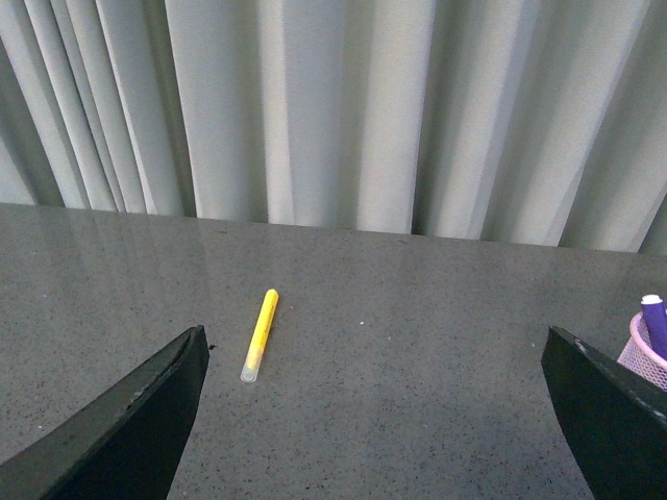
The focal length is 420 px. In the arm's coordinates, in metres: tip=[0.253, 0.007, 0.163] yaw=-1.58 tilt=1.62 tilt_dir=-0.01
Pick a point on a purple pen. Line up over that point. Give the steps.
Purple pen: pixel (651, 302)
Where the gripper would land: below the picture
Gap right in the picture ≈ 0.263 m
Gap up in the picture ≈ 0.209 m
Picture right, in the arm's axes = (cos(yaw), sin(yaw)) = (cos(-1.58), sin(-1.58)) = (-0.009, -1.000)
Picture up, in the arm's axes = (-sin(yaw), cos(yaw)) = (1.000, -0.009)
Move = gap right · picture right + gap up · picture up = 0.263 · (-0.009, -1.000) + 0.209 · (1.000, -0.009) = (0.207, -0.265) m
Goal = tip + move = (0.253, 0.007) + (0.207, -0.265) = (0.460, -0.258) m
Distance to move = √(0.207² + (-0.265)²) = 0.336 m
Lined up before the move (within 0.02 m)? 0.336 ≥ 0.02, so no
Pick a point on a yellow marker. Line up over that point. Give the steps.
Yellow marker: pixel (255, 351)
Where the gripper would land: below the picture
Gap right in the picture ≈ -0.080 m
Gap up in the picture ≈ 0.248 m
Picture right, in the arm's axes = (cos(yaw), sin(yaw)) = (cos(-1.58), sin(-1.58)) = (-0.009, -1.000)
Picture up, in the arm's axes = (-sin(yaw), cos(yaw)) = (1.000, -0.009)
Move = gap right · picture right + gap up · picture up = -0.080 · (-0.009, -1.000) + 0.248 · (1.000, -0.009) = (0.249, 0.078) m
Goal = tip + move = (0.253, 0.007) + (0.249, 0.078) = (0.502, 0.085) m
Distance to move = √(0.249² + 0.078²) = 0.261 m
Lined up before the move (within 0.02 m)? 0.261 ≥ 0.02, so no
